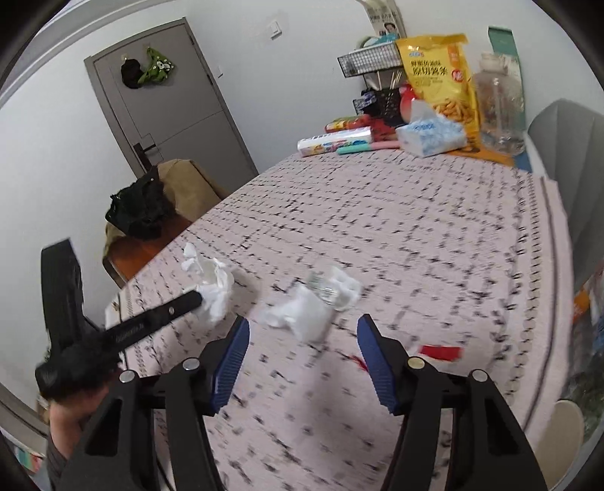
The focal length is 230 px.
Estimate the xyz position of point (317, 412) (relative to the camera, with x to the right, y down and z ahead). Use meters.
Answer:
(0.011, 0.115, 0.147)

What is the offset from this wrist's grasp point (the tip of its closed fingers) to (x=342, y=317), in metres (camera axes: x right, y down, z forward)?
(0.035, 0.016, 0.075)

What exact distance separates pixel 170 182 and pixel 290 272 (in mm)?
680

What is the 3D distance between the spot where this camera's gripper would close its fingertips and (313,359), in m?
0.072

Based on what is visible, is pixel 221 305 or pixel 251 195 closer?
pixel 221 305

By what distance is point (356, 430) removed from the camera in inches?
5.00

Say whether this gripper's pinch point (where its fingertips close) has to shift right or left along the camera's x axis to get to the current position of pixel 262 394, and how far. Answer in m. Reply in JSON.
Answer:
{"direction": "left", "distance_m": 0.035}

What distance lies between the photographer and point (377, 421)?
127mm

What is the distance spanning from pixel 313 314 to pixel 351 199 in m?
0.222

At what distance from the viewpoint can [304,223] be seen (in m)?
0.343

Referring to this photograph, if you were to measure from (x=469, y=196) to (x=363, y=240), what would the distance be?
178 millimetres

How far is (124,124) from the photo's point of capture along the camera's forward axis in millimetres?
1016

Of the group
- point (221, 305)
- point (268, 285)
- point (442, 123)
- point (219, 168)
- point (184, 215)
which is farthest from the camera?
point (219, 168)

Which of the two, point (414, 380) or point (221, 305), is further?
point (221, 305)

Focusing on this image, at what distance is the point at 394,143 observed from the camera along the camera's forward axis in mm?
452

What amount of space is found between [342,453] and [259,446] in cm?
6.5

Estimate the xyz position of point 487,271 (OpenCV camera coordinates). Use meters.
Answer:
(0.182, 0.012, 0.174)

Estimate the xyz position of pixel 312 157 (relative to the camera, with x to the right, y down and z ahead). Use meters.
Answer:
(0.026, -0.268, 0.572)

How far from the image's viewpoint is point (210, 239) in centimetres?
42.0

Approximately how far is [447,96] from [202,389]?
67.9 centimetres

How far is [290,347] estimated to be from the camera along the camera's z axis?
0.199m

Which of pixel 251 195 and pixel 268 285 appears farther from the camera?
pixel 251 195

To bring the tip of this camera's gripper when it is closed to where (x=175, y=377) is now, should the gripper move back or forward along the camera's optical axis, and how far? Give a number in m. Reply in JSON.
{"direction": "back", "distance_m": 0.065}

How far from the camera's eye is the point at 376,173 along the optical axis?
389 millimetres

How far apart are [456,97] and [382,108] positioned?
0.333 metres

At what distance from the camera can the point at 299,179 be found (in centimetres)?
47.6

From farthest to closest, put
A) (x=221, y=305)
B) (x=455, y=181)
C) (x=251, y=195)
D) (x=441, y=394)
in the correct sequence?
(x=251, y=195) → (x=455, y=181) → (x=221, y=305) → (x=441, y=394)
